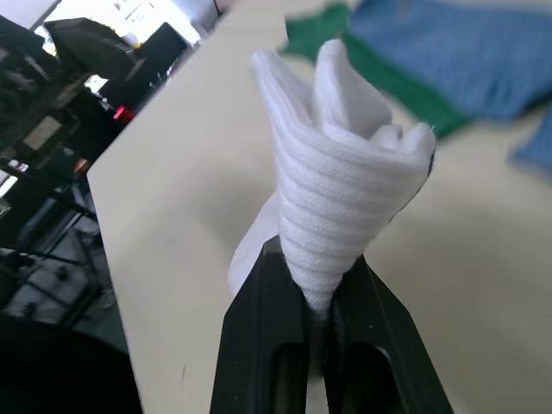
Query: Is the separation between the white cuffs at x=336, y=198 and the camera under 24mm? Return a boolean.
Result: false
Query: Please report the distance between the lens and the spot at pixel x=434, y=119. No need to be exact.
Result: 247mm
Query: The spot at pixel x=486, y=51 and the spot at pixel x=284, y=183: which one is nearer to the camera?
Result: the spot at pixel x=284, y=183
Query: Distance between the spot at pixel x=314, y=123 and the white cuffs at x=336, y=198 please
No need to be exact.
Result: 15mm
Query: Which is at a greater distance from the camera, the spot at pixel x=345, y=166 or the spot at pixel x=496, y=39?
Result: the spot at pixel x=496, y=39
Query: Along the viewing direction, how far away is the spot at pixel x=310, y=229? No need to be exact.
Result: 60mm
Query: Distance of the spot at pixel x=314, y=123 from the lens? No need to be exact.
Result: 62mm
Query: What's the length of the vector from the spot at pixel x=496, y=39 to the spot at pixel x=486, y=51? No need to be exact.
Result: 11mm
